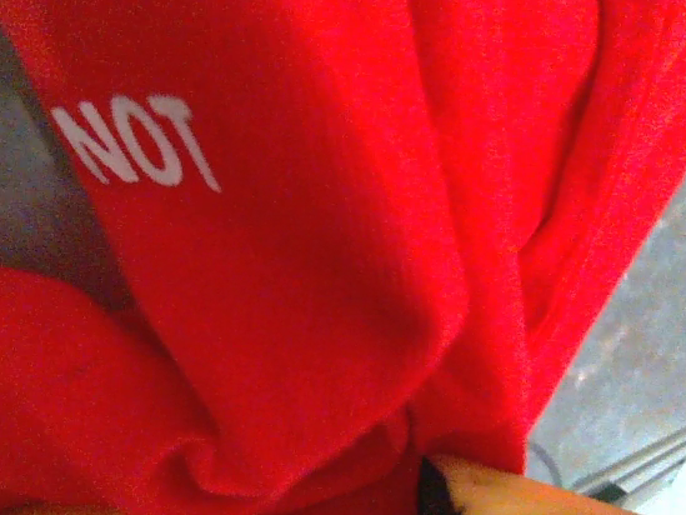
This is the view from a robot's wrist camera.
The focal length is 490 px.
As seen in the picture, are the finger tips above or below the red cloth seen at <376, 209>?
Below.

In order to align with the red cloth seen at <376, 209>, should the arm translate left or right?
Right.

